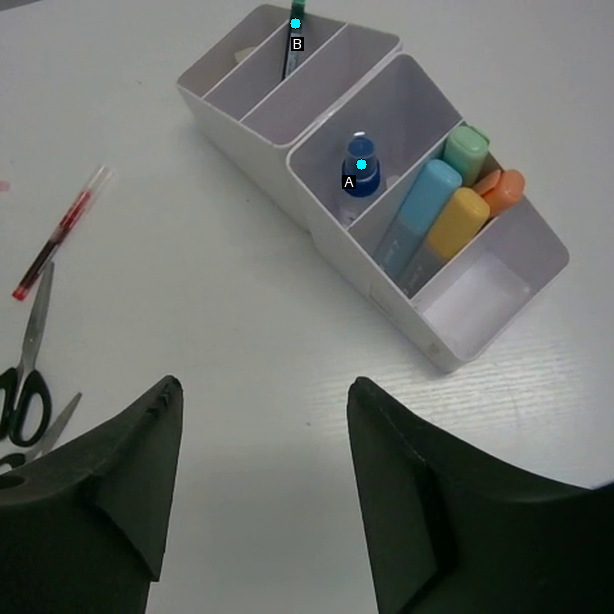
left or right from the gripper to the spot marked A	right
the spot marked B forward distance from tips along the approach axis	288 mm
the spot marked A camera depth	271 mm
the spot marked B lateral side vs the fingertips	right
